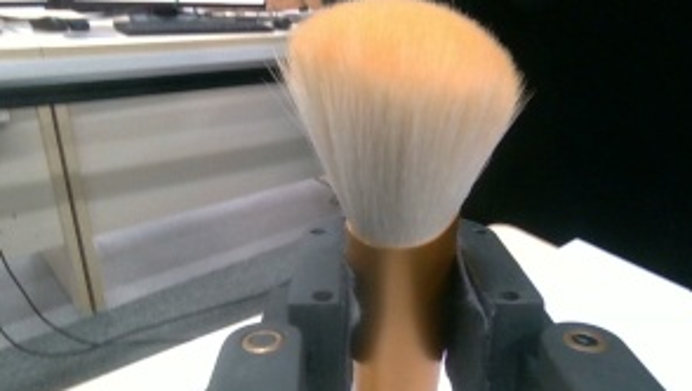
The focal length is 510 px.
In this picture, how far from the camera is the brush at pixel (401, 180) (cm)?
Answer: 7.7 cm, roughly.
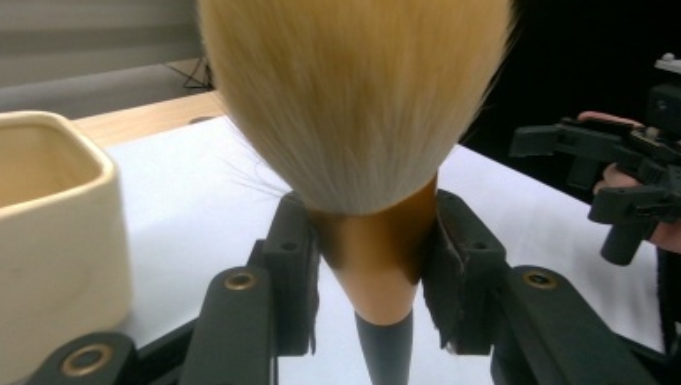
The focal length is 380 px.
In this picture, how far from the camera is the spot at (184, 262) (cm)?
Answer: 28.1 cm, roughly.
